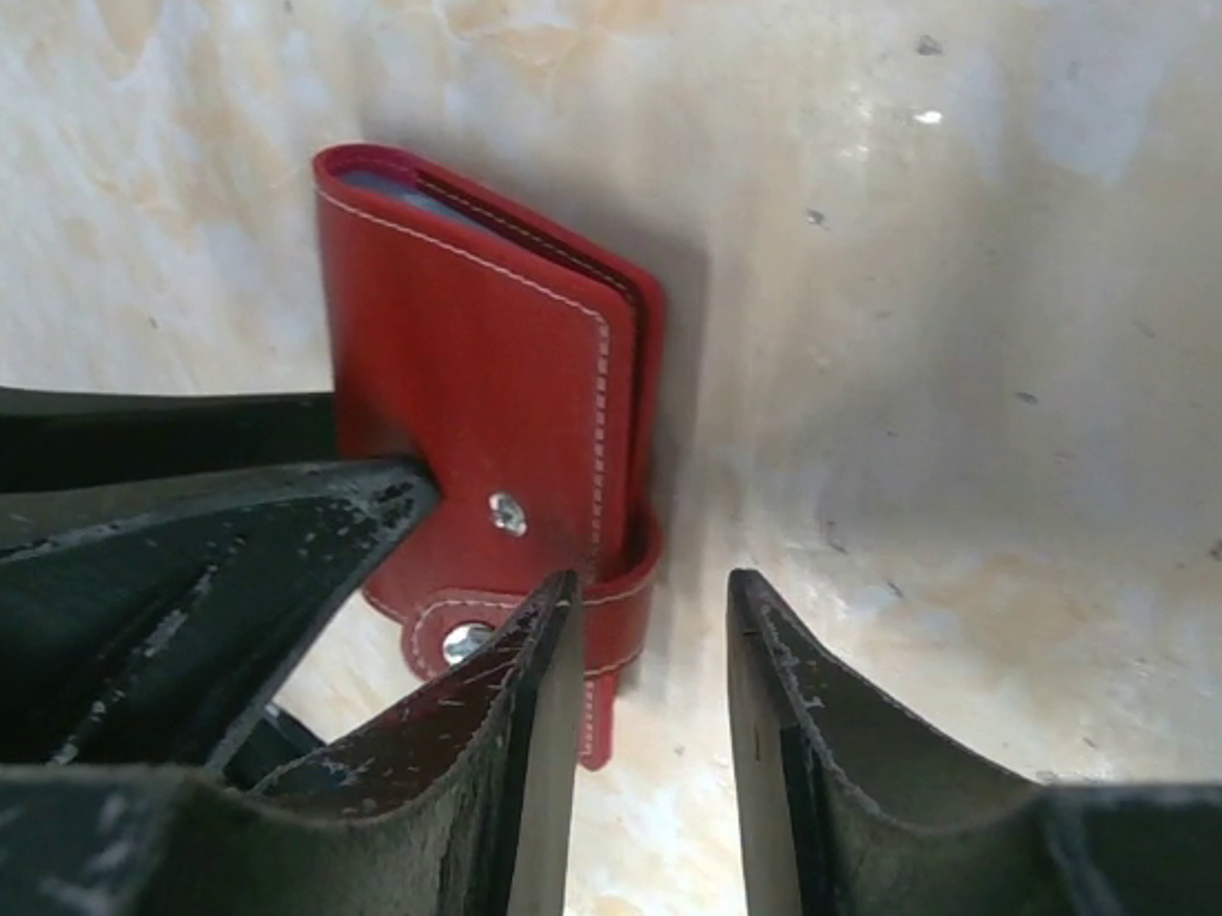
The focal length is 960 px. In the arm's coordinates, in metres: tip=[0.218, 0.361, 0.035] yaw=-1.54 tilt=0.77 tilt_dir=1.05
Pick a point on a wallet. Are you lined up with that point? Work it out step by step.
Wallet: pixel (495, 322)
Spot straight below the gripper: (733, 530)
Offset right in the picture ≈ -0.034 m
Offset up in the picture ≈ 0.034 m
Picture right, in the arm's axes = (cos(yaw), sin(yaw)) = (cos(-1.54), sin(-1.54)) = (0.031, -1.000)
Picture up, in the arm's axes = (-sin(yaw), cos(yaw)) = (1.000, 0.031)
Move = offset right · picture right + offset up · picture up = -0.034 · (0.031, -1.000) + 0.034 · (1.000, 0.031) = (0.033, 0.035) m
New position = tip + move = (0.218, 0.361) + (0.033, 0.035) = (0.251, 0.396) m
Distance to move = √(0.033² + 0.035²) = 0.048 m
Lined up (within 0.02 m)? 0.048 ≥ 0.02, so no
